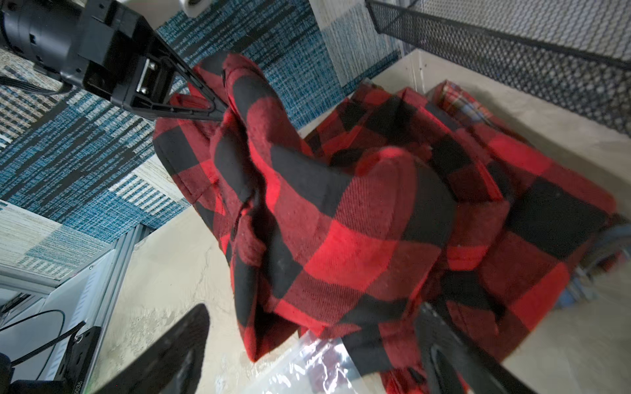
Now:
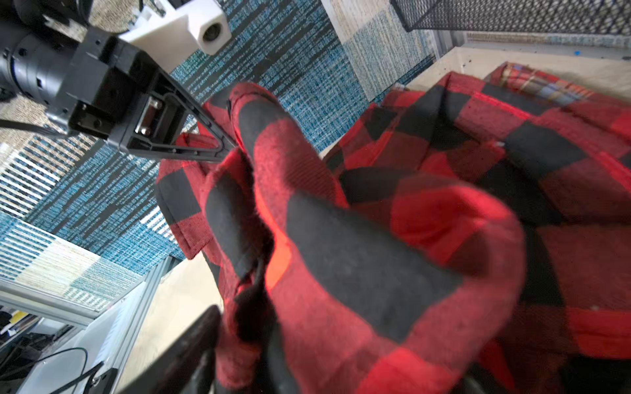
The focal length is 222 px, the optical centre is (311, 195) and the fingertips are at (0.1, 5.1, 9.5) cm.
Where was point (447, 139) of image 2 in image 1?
[399, 138]
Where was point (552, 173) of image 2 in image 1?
[454, 171]
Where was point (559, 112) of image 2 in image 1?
[464, 131]
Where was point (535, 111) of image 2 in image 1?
[452, 128]
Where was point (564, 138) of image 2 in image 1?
[463, 149]
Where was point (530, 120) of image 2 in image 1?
[449, 133]
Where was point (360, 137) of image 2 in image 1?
[334, 126]
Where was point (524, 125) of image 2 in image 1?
[445, 137]
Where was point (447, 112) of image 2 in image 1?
[401, 118]
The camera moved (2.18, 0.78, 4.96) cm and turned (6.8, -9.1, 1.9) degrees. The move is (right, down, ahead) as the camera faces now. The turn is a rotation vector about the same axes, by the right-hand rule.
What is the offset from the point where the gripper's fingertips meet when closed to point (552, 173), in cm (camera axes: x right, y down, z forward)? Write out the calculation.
In image 1: (454, 171)
Lens distortion: small
Corrected for the turn = (454, 171) rotated by (-6.8, 9.1, -1.9) degrees = (508, 190)
Disparity in x = 508 - 552 = -44 px
Pixels from centre = 508 - 311 = 197 px
Depth = (focal length * move right - pixels from centre * move ahead) / disparity = (222 * 2.18 - 197 * 4.96) / (-44) = (483.96 - 977.12) / (-44) = -493.16 / (-44) = 11.2 cm
Right of the camera = (x - centre x) * depth / focal length = (552 - 311) * 11.2 / 222 = 12.2 cm
Down from the camera = (y - centre y) * depth / focal length = (173 - 195) * 11.2 / 222 = -1.1 cm
Offset = (right, down, depth) - fingertips = (12.2, -1.1, 11.2) - (0.1, 5.1, 9.5) = (12.1, -6.2, 1.7) cm
Between the fingers? no
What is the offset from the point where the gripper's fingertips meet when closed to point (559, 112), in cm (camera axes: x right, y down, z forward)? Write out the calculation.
In image 1: (464, 131)
Lens distortion: small
Corrected for the turn = (464, 131) rotated by (-6.8, 9.1, -1.9) degrees = (515, 146)
Disparity in x = 515 - 559 = -44 px
Pixels from centre = 515 - 311 = 204 px
Depth = (focal length * move right - pixels from centre * move ahead) / disparity = (222 * 2.18 - 204 * 4.96) / (-44) = (483.96 - 1011.84) / (-44) = -527.88 / (-44) = 12.0 cm
Right of the camera ~ 13.5 cm
Down from the camera ~ -4.2 cm
Offset = (right, down, depth) - fingertips = (13.5, -4.2, 12.0) - (0.1, 5.1, 9.5) = (13.4, -9.3, 2.5) cm
Between the fingers? no
